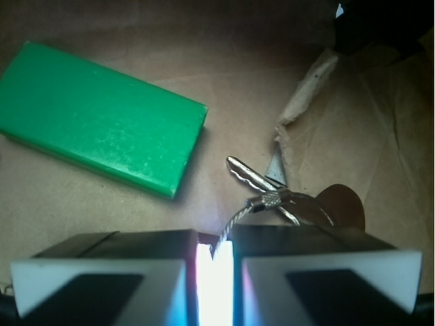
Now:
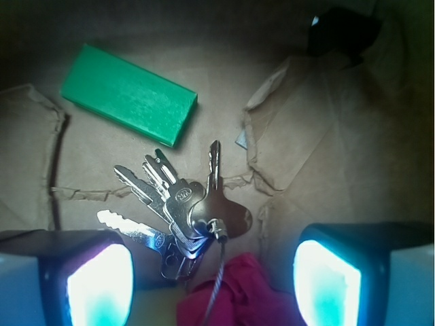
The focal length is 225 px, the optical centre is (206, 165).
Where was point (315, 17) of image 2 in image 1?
[340, 7]
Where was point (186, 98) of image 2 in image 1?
[191, 115]
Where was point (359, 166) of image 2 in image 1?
[431, 190]
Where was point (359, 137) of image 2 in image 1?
[424, 151]
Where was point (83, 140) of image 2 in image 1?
[17, 195]
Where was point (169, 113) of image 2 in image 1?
[165, 139]
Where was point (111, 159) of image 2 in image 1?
[64, 226]
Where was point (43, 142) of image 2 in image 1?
out of view
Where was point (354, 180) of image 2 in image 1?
[429, 211]
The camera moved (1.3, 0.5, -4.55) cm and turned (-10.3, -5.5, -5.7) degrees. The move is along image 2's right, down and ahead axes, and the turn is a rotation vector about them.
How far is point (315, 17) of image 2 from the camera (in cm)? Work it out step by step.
Same point in image 1: (340, 7)
Lens distortion: too large to triangulate
Depth ≈ 11.4 cm
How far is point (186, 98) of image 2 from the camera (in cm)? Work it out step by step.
Same point in image 1: (191, 115)
Lens distortion: small
With the camera's turn undone = (191, 115) rotated by (10.3, 5.5, 5.7) degrees = (220, 70)
Disparity in x = 220 - 186 = 34 px
Pixels from centre = 220 - 206 = 14 px
Depth = (focal length × move right - pixels from centre × move ahead) / disparity = (225 × 1.3 - 14 × (-4.55)) / 34 = (292.5 - (-63.7)) / 34 = 356.2 / 34 = 10.5 cm
